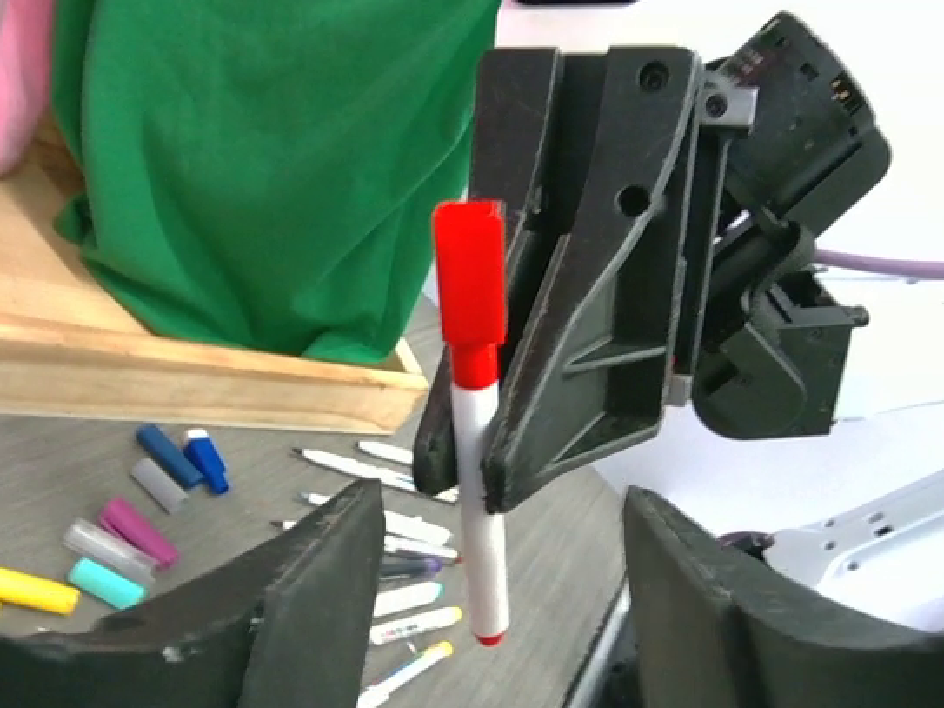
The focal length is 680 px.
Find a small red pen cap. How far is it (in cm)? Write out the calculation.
Pixel: (466, 225)
Endpoints: (467, 202), (474, 388)
Size in pixels = √((474 − 467)² + (388 − 202)²) = 186 px
Physical size ≈ 3.4 cm
Distance = focal length × physical size / size in pixels = 680 × 3.4 / 186 = 12.4 cm
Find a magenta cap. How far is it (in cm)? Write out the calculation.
Pixel: (122, 520)
Endpoints: (105, 506), (176, 560)
Size in pixels = √((176 − 105)² + (560 − 506)²) = 89 px
Physical size ≈ 4.1 cm
Distance = focal length × physical size / size in pixels = 680 × 4.1 / 89 = 31.3 cm
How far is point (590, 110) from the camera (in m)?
0.18
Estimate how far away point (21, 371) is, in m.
0.32
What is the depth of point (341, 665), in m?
0.09
